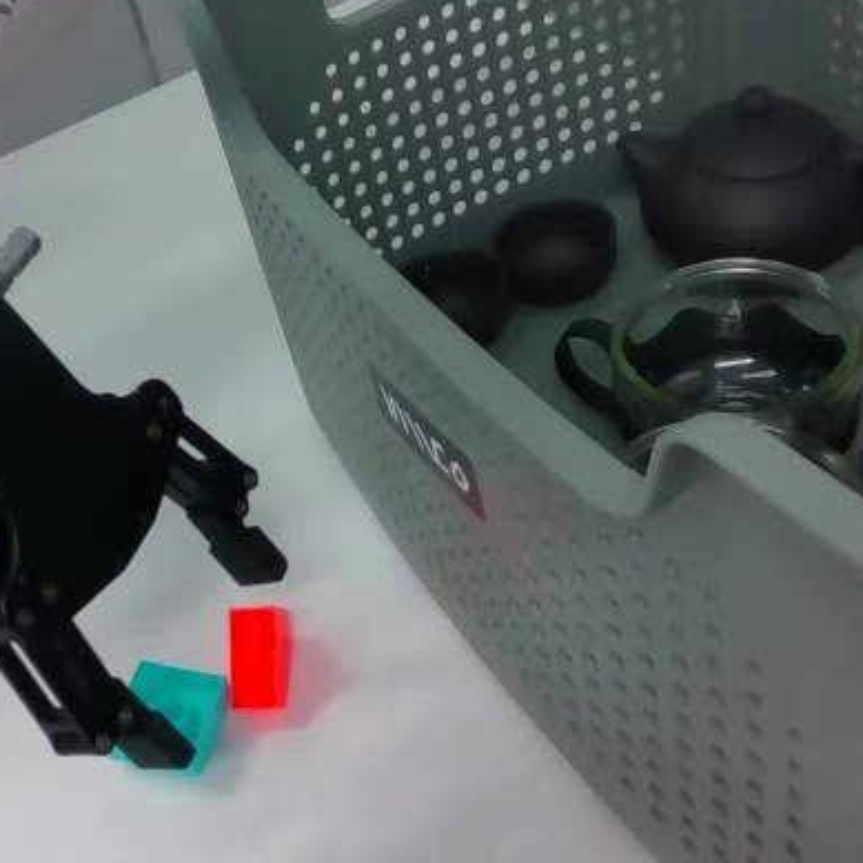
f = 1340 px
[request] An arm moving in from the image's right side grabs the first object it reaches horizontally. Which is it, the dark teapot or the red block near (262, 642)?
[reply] the dark teapot
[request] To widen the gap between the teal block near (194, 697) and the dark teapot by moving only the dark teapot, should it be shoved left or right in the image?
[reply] right
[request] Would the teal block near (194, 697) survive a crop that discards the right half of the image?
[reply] yes
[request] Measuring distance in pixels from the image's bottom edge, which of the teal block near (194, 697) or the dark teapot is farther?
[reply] the dark teapot
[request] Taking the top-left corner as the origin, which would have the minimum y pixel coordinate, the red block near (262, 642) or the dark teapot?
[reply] the dark teapot
